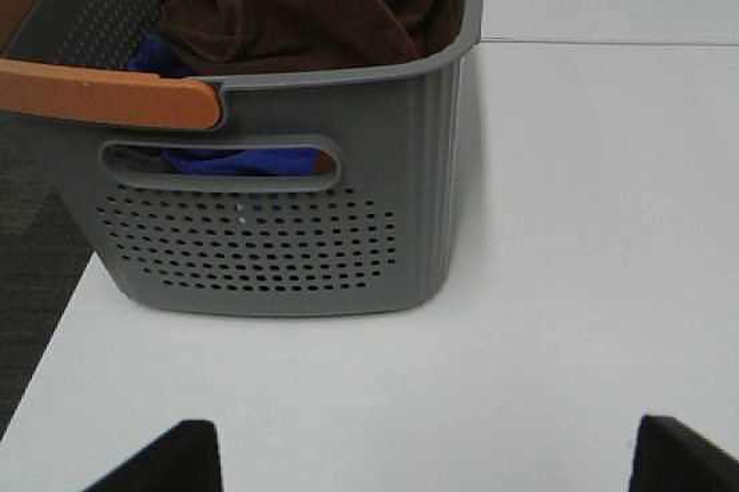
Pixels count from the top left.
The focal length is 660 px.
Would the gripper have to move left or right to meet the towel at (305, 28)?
Left for the towel at (305, 28).
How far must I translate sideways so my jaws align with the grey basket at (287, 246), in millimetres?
Something like 77 mm to the left.
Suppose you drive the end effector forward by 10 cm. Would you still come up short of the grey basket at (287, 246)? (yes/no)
yes
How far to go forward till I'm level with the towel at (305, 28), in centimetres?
Looks like 43.3 cm.
